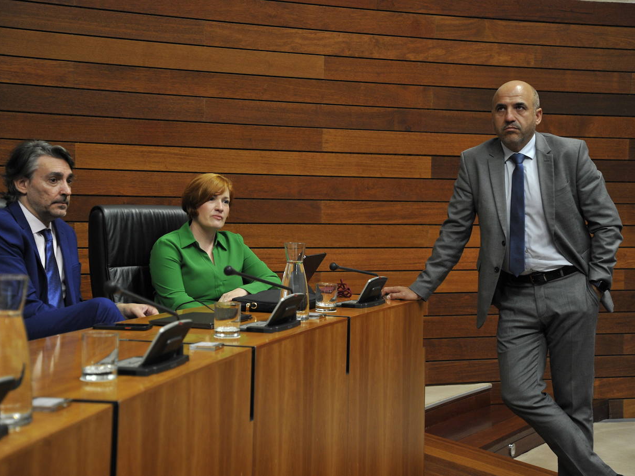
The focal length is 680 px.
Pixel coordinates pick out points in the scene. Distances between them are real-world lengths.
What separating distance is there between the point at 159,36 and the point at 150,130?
1.58 ft

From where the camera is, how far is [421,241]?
155 inches

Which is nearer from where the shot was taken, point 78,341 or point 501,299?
point 78,341

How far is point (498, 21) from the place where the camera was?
3.96 metres

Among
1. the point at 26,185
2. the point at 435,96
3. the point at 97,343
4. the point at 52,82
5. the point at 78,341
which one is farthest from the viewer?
the point at 435,96

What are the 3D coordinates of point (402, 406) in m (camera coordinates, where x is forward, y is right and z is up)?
(2.34, 0.30, -0.59)

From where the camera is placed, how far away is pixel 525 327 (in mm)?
2360

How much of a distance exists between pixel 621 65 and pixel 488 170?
220 centimetres

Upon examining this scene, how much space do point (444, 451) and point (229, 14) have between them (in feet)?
7.95

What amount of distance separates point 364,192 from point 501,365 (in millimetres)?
1651

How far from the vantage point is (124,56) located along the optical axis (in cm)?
342

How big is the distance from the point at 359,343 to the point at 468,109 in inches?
91.0

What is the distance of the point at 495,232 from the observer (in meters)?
2.41

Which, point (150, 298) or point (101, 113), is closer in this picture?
point (150, 298)

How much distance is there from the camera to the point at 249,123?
12.0ft

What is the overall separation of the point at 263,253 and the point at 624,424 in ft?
7.92

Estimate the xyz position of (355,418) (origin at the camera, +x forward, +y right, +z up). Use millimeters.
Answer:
(2021, 112, -539)

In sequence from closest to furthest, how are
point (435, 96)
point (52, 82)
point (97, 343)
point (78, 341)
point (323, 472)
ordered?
1. point (97, 343)
2. point (78, 341)
3. point (323, 472)
4. point (52, 82)
5. point (435, 96)

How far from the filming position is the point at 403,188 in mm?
3908

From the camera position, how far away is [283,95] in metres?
3.70

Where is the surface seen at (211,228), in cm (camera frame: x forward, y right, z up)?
(280, -44, 4)

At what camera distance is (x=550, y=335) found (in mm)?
2362
